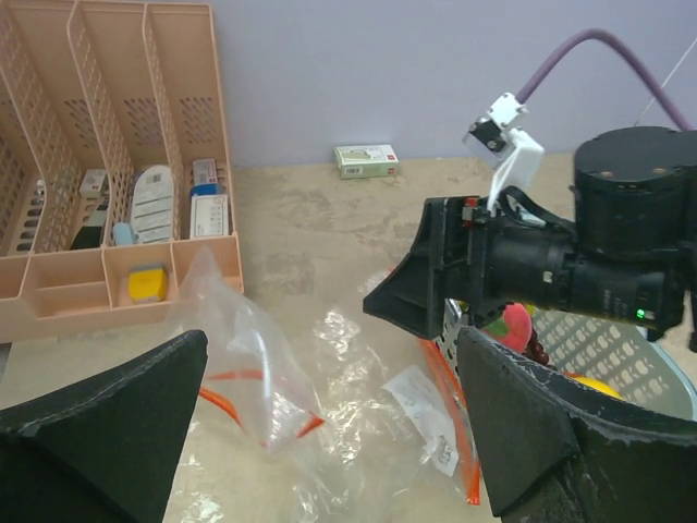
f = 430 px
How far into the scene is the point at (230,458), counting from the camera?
47.4 centimeters.
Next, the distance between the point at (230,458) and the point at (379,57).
62.0 centimeters.
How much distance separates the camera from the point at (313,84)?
69.5 centimeters.
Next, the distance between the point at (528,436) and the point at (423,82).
74.2 centimeters.
